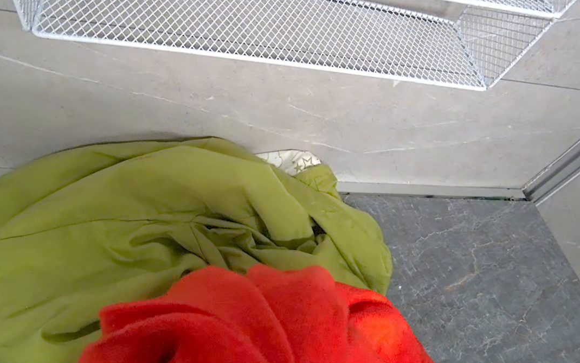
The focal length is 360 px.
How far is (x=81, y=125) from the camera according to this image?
48.6 cm

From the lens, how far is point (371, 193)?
0.675m

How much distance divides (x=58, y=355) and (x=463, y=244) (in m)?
0.612

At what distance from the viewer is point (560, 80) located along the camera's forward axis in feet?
1.879

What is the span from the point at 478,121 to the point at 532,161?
21.2cm

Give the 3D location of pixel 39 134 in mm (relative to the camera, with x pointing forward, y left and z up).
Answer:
(485, 342, 60)

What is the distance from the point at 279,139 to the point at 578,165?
23.19 inches

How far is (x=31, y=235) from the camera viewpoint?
1.171ft

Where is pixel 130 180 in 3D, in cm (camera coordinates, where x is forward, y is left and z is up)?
(38.1, 17.0, 0.1)

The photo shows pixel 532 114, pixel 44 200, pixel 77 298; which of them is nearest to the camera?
pixel 77 298

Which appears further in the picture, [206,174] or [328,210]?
[328,210]

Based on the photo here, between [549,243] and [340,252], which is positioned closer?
[340,252]

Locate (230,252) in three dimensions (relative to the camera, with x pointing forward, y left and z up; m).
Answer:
(0.417, 0.070, -0.077)

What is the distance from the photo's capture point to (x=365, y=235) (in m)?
0.476

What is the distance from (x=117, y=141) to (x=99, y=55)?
13.2 cm

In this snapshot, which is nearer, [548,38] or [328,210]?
[328,210]

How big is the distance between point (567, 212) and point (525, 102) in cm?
30.4

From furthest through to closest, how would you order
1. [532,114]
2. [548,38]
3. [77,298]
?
[532,114] > [548,38] > [77,298]

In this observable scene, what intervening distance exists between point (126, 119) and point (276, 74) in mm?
211

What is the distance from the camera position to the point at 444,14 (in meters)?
0.440

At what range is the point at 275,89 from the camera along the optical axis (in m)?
0.493

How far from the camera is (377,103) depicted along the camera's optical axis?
0.546 meters

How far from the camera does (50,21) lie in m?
0.280
